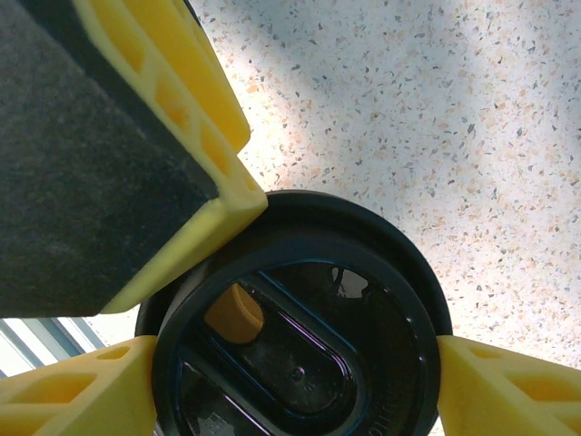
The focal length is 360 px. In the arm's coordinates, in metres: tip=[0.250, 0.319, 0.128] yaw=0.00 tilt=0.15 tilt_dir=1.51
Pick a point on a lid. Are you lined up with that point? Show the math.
Lid: at (363, 272)
Where the gripper would land: (297, 349)
Error right in the picture ≈ 0.015 m
Error up in the picture ≈ 0.024 m
Picture right, in the arm's axes = (cos(yaw), sin(yaw)) = (cos(0.00), sin(0.00)) = (1.000, 0.000)
Picture up, in the arm's axes = (-sin(yaw), cos(yaw)) = (0.000, 1.000)
Move = error right · picture right + error up · picture up = 0.015 · (1.000, 0.000) + 0.024 · (0.000, 1.000) = (0.015, 0.024) m
Target = tip + move = (0.250, 0.319) + (0.015, 0.024) = (0.265, 0.343) m
Distance to move = √(0.015² + 0.024²) = 0.028 m
Lined up (within 0.02 m)? 0.028 ≥ 0.02, so no
